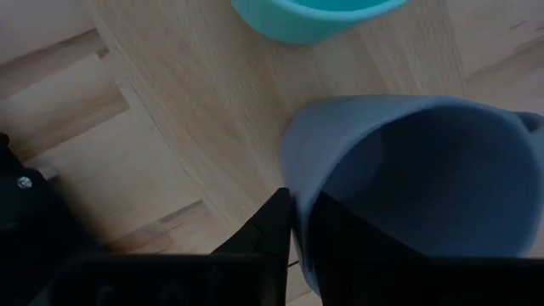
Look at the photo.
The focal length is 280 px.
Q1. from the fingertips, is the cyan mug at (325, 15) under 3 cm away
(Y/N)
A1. N

